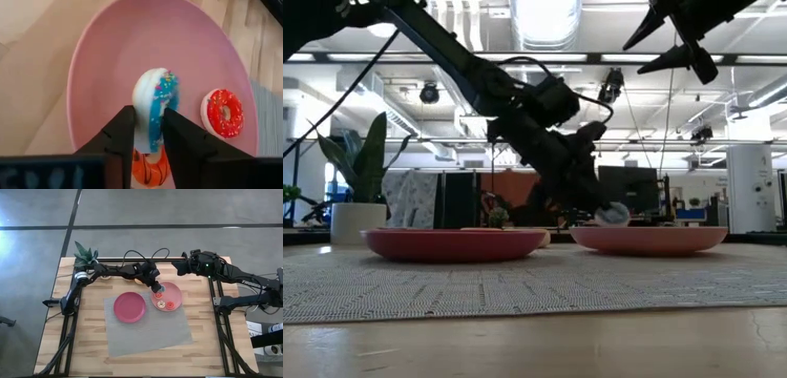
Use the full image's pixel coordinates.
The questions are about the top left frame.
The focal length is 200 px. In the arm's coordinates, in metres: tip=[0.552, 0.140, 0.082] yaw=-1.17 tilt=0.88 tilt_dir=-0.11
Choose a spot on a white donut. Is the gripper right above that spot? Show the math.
White donut: pixel (155, 105)
Spot straight below the gripper: (110, 128)
Offset right in the image: about -0.004 m
Offset up in the image: about 0.003 m
Image right, in the arm's axes = (cos(yaw), sin(yaw)) = (cos(-1.17), sin(-1.17)) = (0.390, -0.921)
Image up, in the arm's axes = (-sin(yaw), cos(yaw)) = (0.921, 0.390)
Move = offset right * image right + offset up * image up = -0.004 * (0.390, -0.921) + 0.003 * (0.921, 0.390) = (0.001, 0.005) m
Goal = tip + move = (0.552, 0.140) + (0.001, 0.005) = (0.553, 0.145) m
Distance to move = sqrt(0.001^2 + 0.005^2) = 0.005 m
Lined up (within 0.02 m)? 0.005 < 0.02, so yes
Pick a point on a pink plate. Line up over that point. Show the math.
Pink plate: pixel (112, 60)
Spot straight below the gripper: (110, 128)
Offset right in the image: about -0.008 m
Offset up in the image: about 0.049 m
Image right, in the arm's axes = (cos(yaw), sin(yaw)) = (cos(-1.17), sin(-1.17)) = (0.390, -0.921)
Image up, in the arm's axes = (-sin(yaw), cos(yaw)) = (0.921, 0.390)
Move = offset right * image right + offset up * image up = -0.008 * (0.390, -0.921) + 0.049 * (0.921, 0.390) = (0.042, 0.026) m
Goal = tip + move = (0.552, 0.140) + (0.042, 0.026) = (0.594, 0.166) m
Distance to move = sqrt(0.042^2 + 0.026^2) = 0.049 m
Already lined up (within 0.02 m)? 0.049 >= 0.02, so no
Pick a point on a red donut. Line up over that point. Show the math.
Red donut: pixel (223, 113)
Spot straight below the gripper: (110, 128)
Offset right in the image: about 0.109 m
Offset up in the image: about 0.019 m
Image right, in the arm's axes = (cos(yaw), sin(yaw)) = (cos(-1.17), sin(-1.17)) = (0.390, -0.921)
Image up, in the arm's axes = (-sin(yaw), cos(yaw)) = (0.921, 0.390)
Move = offset right * image right + offset up * image up = 0.109 * (0.390, -0.921) + 0.019 * (0.921, 0.390) = (0.060, -0.093) m
Goal = tip + move = (0.552, 0.140) + (0.060, -0.093) = (0.612, 0.047) m
Distance to move = sqrt(0.060^2 + (-0.093)^2) = 0.111 m
Already lined up (within 0.02 m)? 0.111 >= 0.02, so no
